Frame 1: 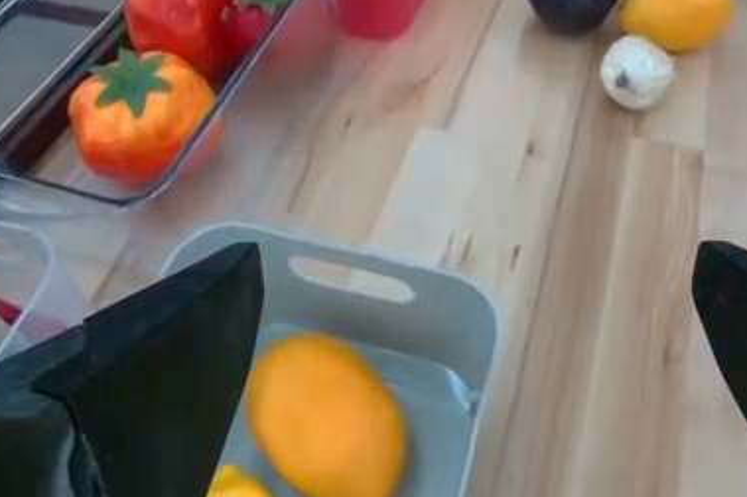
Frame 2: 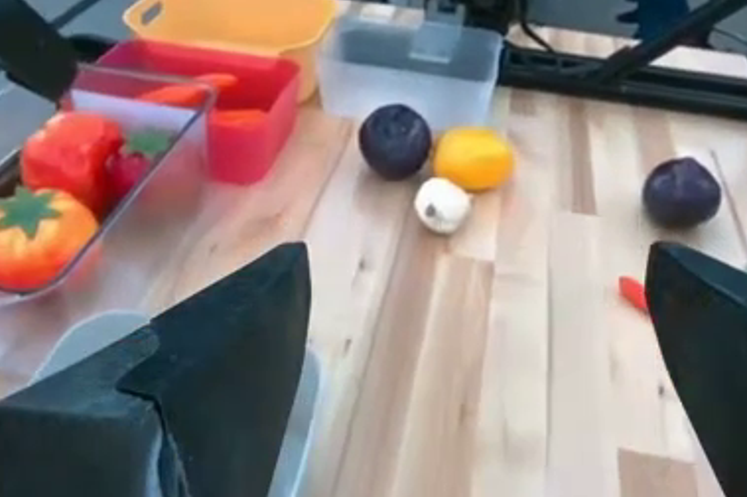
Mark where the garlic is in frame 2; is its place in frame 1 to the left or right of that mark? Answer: right
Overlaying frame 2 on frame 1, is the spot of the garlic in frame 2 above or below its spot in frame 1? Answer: below
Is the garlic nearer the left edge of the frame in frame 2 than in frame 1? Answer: yes
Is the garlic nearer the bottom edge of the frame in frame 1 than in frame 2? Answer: no
